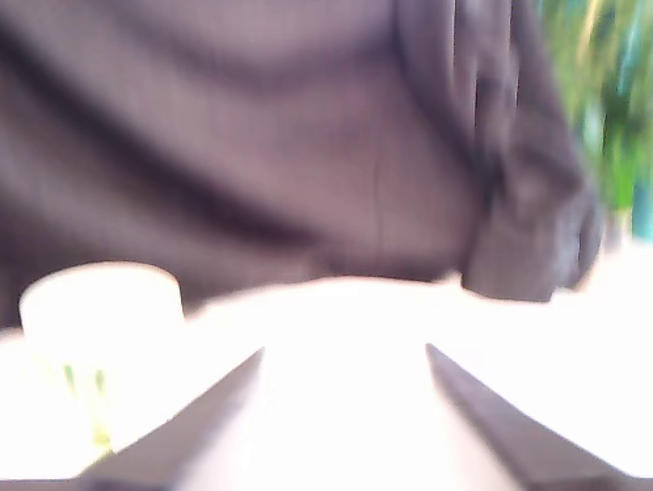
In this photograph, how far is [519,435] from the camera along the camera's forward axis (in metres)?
0.090

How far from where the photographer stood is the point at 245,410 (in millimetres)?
106

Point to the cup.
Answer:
(101,326)

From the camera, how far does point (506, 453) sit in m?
0.085

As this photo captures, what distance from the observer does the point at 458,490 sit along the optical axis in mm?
103

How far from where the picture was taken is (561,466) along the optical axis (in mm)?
80

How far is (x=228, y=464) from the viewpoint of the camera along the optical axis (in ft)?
0.323
